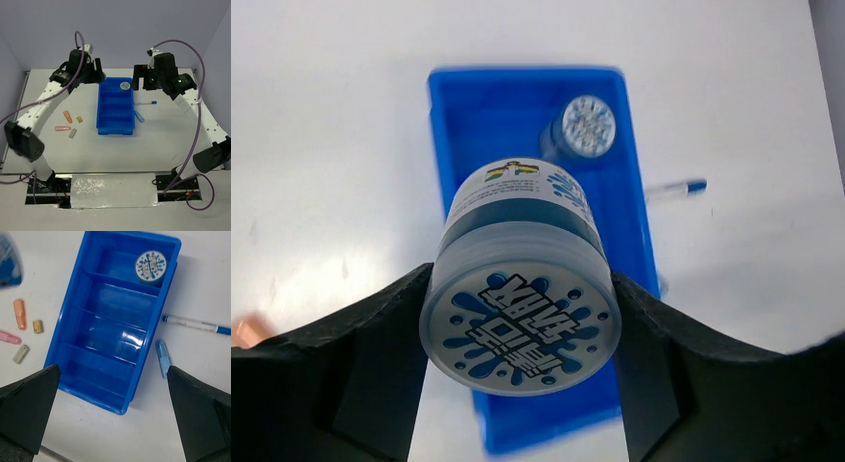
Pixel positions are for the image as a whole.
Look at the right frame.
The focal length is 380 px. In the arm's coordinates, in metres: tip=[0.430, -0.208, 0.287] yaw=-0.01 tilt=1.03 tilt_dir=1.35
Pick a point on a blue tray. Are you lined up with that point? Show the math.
Blue tray: at (472, 126)
Where the gripper would land if lowered vertically: (522, 276)
Error right in the image ≈ 0.015 m (measured in the arm's xy plane; from this camera angle, the point appears left of the landing spot)
Error up in the image ≈ 0.164 m
Image right, in the arm's axes = (cos(yaw), sin(yaw)) = (cos(-0.01), sin(-0.01)) = (1.000, -0.010)
Image up, in the arm's axes = (-sin(yaw), cos(yaw)) = (0.010, 1.000)
Move = error right · image right + error up · image up = 0.015 · (1.000, -0.010) + 0.164 · (0.010, 1.000) = (0.017, 0.164) m
New position = tip + move = (0.430, -0.208) + (0.017, 0.164) = (0.447, -0.044) m
Distance to move = √(0.017² + 0.164²) = 0.165 m
Lined up (within 0.02 m)? 0.165 ≥ 0.02, so no
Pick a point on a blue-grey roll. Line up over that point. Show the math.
Blue-grey roll: at (519, 280)
Where the gripper would land if lowered vertically: (522, 276)
Error right in the image ≈ -0.013 m
Error up in the image ≈ -0.001 m
Image right, in the arm's axes = (cos(yaw), sin(yaw)) = (cos(-0.01), sin(-0.01)) = (1.000, -0.010)
Image up, in the arm's axes = (-sin(yaw), cos(yaw)) = (0.010, 1.000)
Move = error right · image right + error up · image up = -0.013 · (1.000, -0.010) + (-0.001) · (0.010, 1.000) = (-0.013, -0.001) m
New position = tip + move = (0.430, -0.208) + (-0.013, -0.001) = (0.417, -0.209) m
Distance to move = √((-0.013)² + (-0.001)²) = 0.013 m
Lined up to begin with (within 0.02 m)? 0.013 < 0.02, so yes
